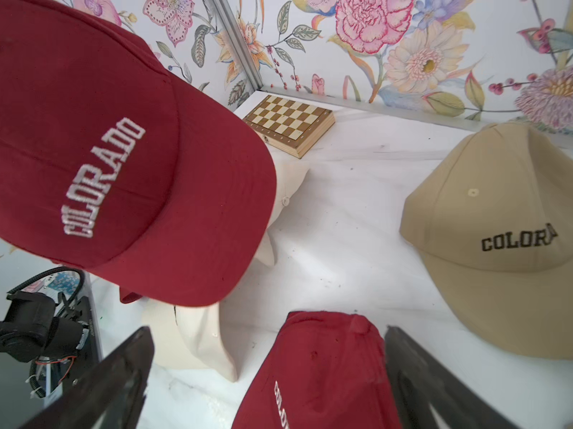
Question: Camera view: the dark red cap @ (35,70) left or right of the gripper? Format: JSON
Answer: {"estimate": "left"}

Question: Distance of the tan cap @ (515,245) from the gripper fingertips (meters)? Round it. Format: JSON
Answer: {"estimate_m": 0.29}

Question: What's the depth of the dark red cap @ (35,70) in this frame (meters)? Round it. Format: JSON
Answer: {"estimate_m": 0.10}

Question: Before grasping, in my camera's picture, do I need to go up or down to point straight at the dark red cap @ (35,70)? Format: JSON
Answer: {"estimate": "up"}

